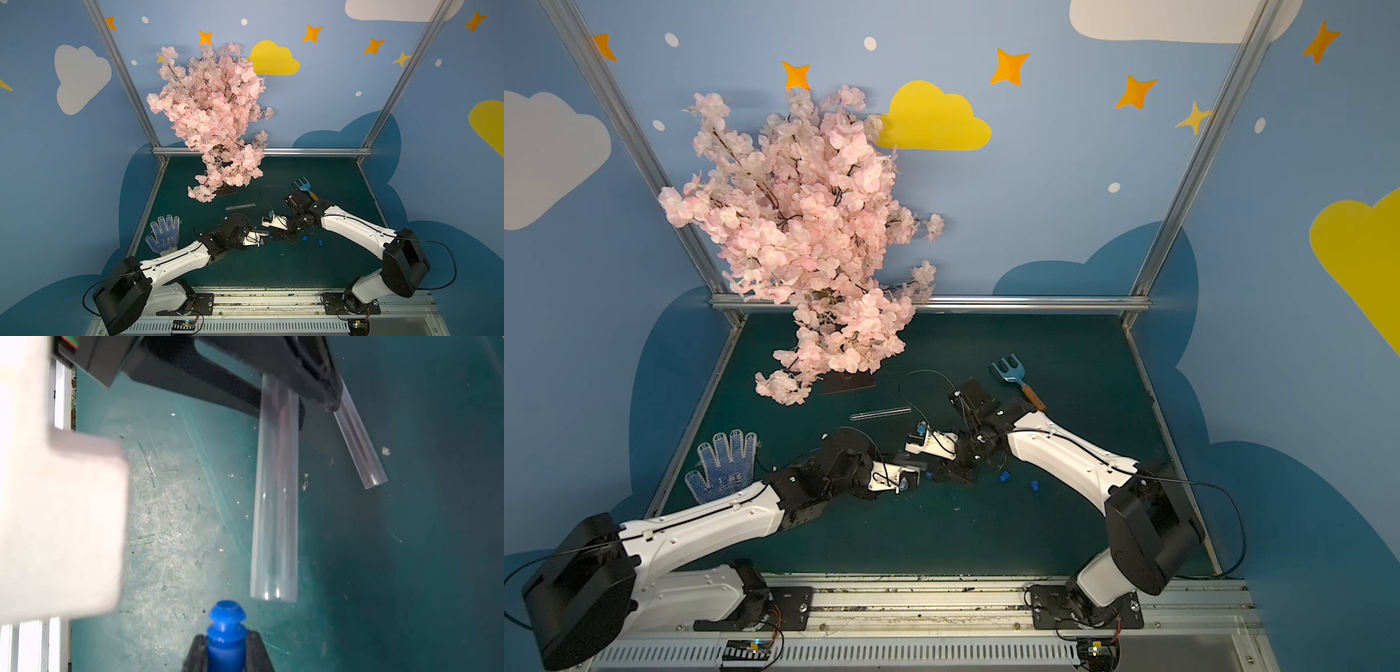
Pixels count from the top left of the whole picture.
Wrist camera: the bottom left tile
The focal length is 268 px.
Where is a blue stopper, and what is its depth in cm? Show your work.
Position in the image: (224, 648)
Edge pixels: (207, 644), (245, 644)
Size in pixels = 245 − 207 = 38 px
True size ≈ 1.2 cm
Depth = focal length × true size / size in pixels = 268 × 1.2 / 38 = 8.5 cm
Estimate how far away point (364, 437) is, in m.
0.203
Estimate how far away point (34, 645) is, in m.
0.225
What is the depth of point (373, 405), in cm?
20.6
